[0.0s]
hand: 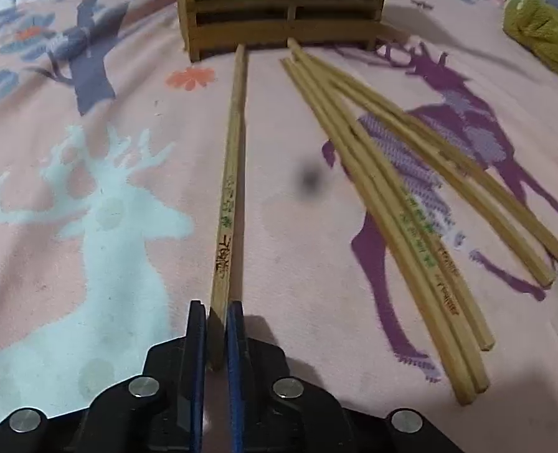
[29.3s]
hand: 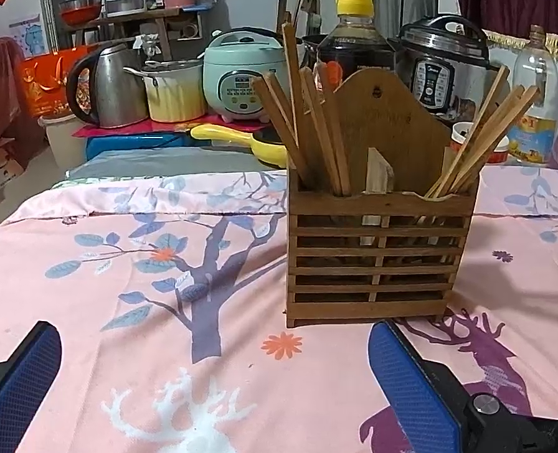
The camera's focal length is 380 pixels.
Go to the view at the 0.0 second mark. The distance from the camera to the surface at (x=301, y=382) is 3 inches.
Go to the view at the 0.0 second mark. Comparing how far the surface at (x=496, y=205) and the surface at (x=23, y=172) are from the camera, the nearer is the surface at (x=23, y=172).
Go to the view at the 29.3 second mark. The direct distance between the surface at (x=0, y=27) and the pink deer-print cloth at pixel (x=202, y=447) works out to 101 inches.
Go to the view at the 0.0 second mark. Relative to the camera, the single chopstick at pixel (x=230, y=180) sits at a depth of 7 inches.
